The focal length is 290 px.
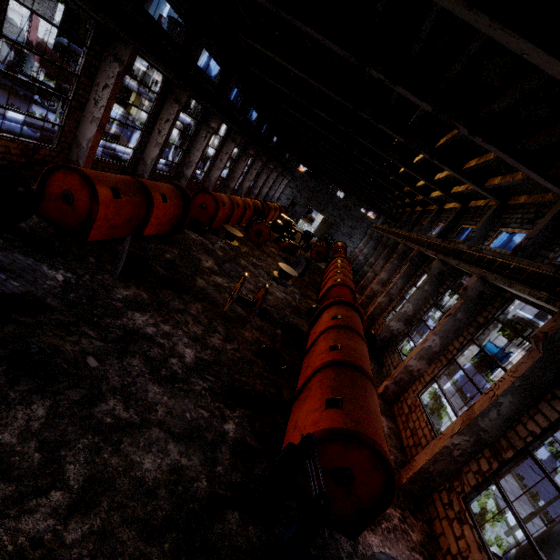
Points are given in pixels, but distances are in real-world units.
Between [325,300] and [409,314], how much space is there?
5.27 m

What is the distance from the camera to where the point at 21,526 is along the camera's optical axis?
12.6ft

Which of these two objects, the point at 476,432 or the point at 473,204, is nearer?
the point at 476,432

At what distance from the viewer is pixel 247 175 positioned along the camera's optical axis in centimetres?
3393

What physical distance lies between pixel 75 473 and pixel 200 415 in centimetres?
262

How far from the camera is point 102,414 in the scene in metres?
5.64

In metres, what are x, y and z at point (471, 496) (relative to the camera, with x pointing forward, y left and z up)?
(7.19, -4.79, -5.43)

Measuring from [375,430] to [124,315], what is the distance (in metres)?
7.11

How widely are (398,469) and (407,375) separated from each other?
4.04m

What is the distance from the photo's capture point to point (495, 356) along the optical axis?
3810cm

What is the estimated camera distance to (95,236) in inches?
412

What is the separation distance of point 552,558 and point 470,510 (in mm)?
1479

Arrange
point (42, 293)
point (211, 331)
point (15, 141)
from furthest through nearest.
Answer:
point (15, 141) → point (211, 331) → point (42, 293)

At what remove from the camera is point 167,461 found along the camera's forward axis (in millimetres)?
5555

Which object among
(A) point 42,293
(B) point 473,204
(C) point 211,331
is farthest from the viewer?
(B) point 473,204

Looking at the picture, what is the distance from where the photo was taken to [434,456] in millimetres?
7898

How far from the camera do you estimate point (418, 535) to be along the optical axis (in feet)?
23.7

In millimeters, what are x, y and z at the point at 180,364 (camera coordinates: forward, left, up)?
(7872, 2687, -2281)

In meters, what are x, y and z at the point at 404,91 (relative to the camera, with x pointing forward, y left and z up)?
(10.17, -4.33, 6.56)

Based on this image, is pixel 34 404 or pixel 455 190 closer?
pixel 34 404

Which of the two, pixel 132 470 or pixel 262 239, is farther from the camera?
pixel 262 239

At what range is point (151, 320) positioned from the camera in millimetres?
8735

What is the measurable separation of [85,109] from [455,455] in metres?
18.3
